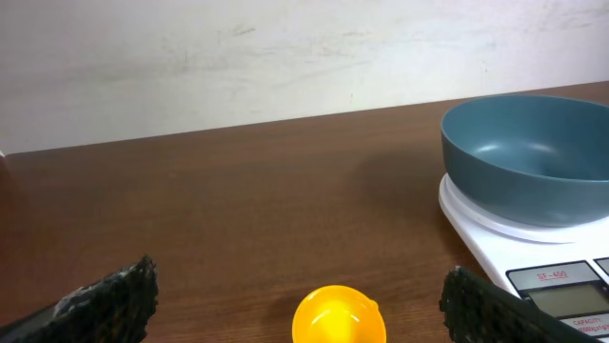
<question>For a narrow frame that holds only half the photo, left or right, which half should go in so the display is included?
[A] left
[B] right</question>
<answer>B</answer>
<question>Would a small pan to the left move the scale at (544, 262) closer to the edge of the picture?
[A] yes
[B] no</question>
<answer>A</answer>
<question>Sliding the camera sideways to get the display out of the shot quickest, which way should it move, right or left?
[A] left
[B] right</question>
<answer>A</answer>
